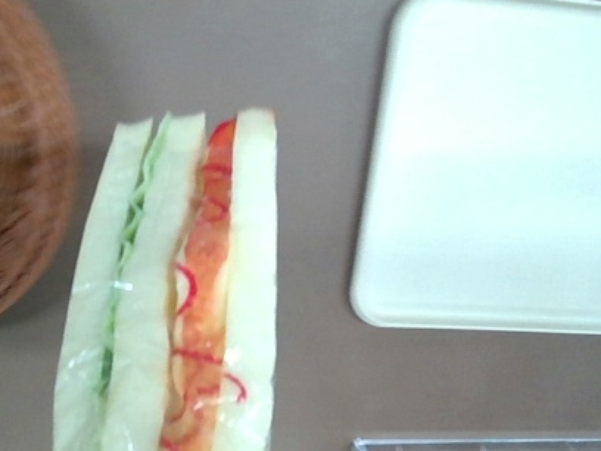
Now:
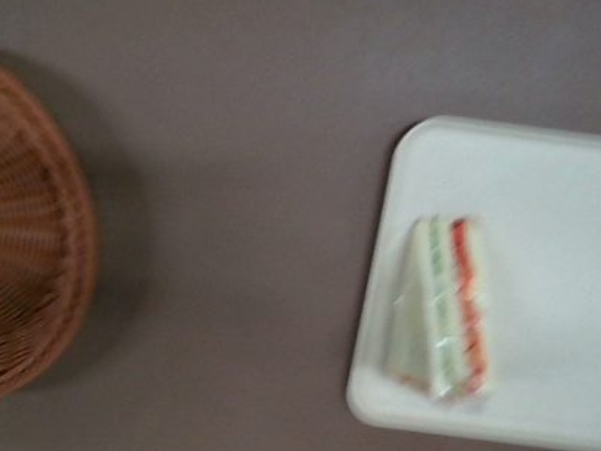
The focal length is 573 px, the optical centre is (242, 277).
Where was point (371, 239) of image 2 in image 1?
[371, 126]
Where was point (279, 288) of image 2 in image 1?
hidden
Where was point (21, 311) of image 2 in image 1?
out of view
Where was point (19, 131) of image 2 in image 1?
out of view
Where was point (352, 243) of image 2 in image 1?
[351, 132]
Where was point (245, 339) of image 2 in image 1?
hidden
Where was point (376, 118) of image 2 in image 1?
out of view
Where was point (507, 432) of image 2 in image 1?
[509, 322]
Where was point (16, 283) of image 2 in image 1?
out of view
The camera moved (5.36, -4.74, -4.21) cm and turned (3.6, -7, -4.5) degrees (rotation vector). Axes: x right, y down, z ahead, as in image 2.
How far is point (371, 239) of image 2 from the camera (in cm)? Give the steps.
In image 1: (371, 126)
Lens distortion: small
Corrected for the turn = (371, 126) rotated by (-3.6, 7, 4.5) degrees = (455, 173)
Shift in x = 455 - 371 = 84 px
Pixels from centre = 455 - 242 = 213 px
Depth = (focal length · move right - pixels from centre · move ahead) / shift = (573 · 5.36 - 213 · (-4.21)) / 84 = (3071.28 - (-896.73)) / 84 = 3968.01 / 84 = 47.2 cm
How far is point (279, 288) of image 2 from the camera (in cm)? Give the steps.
In image 1: hidden, so can't triangulate
Depth ≈ 48.8 cm
